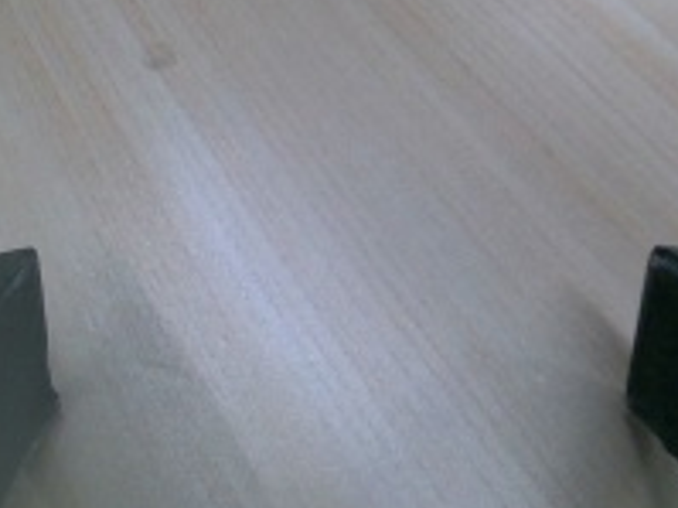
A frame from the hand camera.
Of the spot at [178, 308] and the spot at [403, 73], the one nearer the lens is the spot at [178, 308].
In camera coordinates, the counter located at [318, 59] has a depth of 131 mm.
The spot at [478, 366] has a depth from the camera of 105 mm.
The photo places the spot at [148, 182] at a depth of 116 mm.
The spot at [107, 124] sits 121 mm from the camera.
